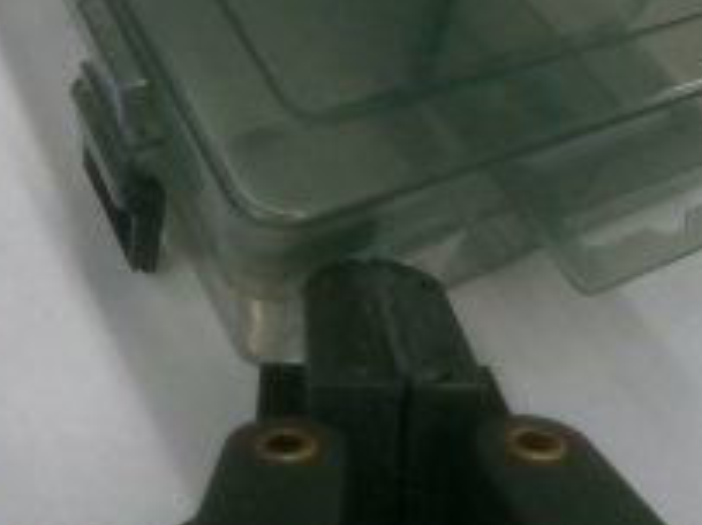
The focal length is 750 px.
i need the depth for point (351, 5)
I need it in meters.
0.120 meters.
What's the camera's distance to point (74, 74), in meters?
0.160 meters.
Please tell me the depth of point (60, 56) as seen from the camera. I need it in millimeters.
162 millimeters.
